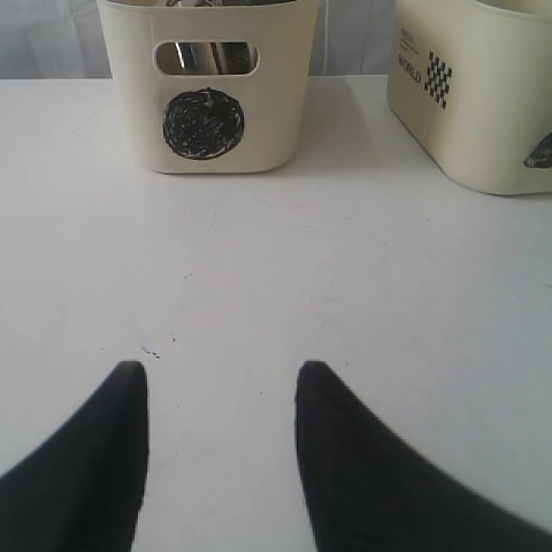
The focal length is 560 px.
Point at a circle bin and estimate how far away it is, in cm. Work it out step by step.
Position in the image: (206, 87)
Edge pixels: (117, 87), (306, 87)
Size in pixels = 306 - 117 = 189 px
Real size ≈ 15.4 cm
Distance = focal length · real size / size in pixels = 560 · 15.4 / 189 = 45.6 cm
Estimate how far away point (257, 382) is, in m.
0.31
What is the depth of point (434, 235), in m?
0.42
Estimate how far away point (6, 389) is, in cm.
31.3
